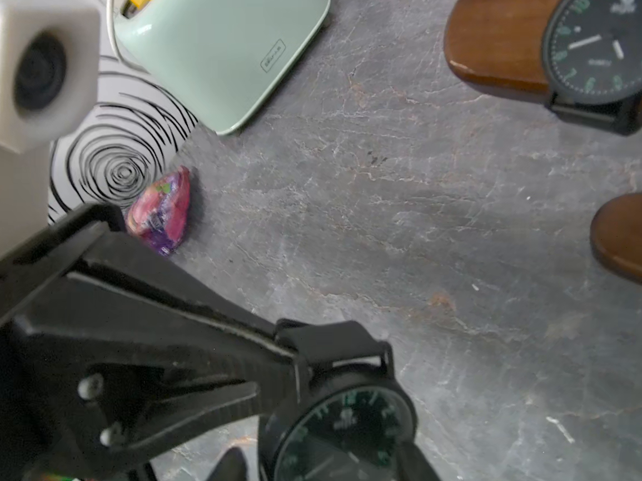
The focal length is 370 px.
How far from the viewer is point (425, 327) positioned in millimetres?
269

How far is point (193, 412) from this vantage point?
123mm

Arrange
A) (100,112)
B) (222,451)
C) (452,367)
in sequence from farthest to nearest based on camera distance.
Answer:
(100,112) > (222,451) > (452,367)

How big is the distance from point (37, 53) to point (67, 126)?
0.064 feet

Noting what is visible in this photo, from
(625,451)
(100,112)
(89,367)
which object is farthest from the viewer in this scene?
(100,112)

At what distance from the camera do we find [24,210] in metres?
0.12

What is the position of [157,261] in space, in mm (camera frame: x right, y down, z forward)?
(-56, 7, 128)

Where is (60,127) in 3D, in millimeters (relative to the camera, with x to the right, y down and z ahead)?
(-67, -27, 97)

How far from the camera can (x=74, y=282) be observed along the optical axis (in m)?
0.11

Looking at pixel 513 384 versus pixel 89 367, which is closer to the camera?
pixel 89 367

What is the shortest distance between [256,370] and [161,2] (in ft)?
1.32

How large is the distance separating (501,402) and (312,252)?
0.637 feet

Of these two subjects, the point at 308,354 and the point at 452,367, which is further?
the point at 452,367

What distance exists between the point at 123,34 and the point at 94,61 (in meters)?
0.39

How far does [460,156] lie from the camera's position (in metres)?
0.31

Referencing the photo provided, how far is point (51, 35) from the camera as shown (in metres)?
0.08

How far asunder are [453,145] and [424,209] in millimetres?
59

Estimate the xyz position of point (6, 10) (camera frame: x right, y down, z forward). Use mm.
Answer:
(-58, -40, 70)

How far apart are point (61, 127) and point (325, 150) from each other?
0.32m

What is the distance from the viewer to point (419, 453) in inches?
3.44

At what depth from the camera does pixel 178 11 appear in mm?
390

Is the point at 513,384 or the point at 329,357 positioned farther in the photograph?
the point at 513,384

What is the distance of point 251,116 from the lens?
1.665 ft
